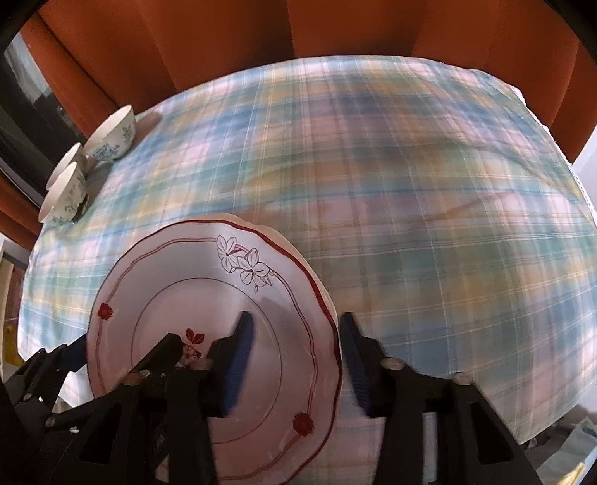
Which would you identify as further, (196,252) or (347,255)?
(347,255)

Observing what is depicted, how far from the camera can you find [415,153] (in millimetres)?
225

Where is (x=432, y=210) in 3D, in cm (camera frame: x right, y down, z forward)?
(12.1, -3.0, 19.2)

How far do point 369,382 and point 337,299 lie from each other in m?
0.102

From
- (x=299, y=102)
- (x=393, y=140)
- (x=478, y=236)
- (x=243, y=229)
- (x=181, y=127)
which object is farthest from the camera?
(x=181, y=127)

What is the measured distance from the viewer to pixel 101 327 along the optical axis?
12.1 centimetres

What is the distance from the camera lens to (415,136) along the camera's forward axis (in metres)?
0.238

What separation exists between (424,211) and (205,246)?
182 millimetres

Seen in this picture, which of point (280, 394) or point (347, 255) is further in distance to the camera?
point (347, 255)

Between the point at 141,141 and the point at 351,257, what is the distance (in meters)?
0.421

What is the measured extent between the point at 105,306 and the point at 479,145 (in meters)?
0.413

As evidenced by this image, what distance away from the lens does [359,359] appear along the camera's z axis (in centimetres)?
8.3

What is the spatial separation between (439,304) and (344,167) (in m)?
0.155

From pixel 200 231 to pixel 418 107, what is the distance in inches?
12.50

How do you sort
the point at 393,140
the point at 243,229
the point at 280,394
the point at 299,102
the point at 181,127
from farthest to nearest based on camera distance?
the point at 181,127 → the point at 299,102 → the point at 393,140 → the point at 243,229 → the point at 280,394

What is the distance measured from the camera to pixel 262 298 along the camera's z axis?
138 mm

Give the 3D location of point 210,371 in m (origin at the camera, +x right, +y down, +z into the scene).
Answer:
(-0.032, 0.047, 0.074)

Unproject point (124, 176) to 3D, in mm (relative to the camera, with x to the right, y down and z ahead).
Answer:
(-282, -113, 304)

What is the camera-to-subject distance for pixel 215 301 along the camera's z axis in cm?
14.8

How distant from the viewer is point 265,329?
132mm

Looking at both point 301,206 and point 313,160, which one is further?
point 313,160

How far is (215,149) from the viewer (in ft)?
0.912

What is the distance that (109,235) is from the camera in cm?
25.0
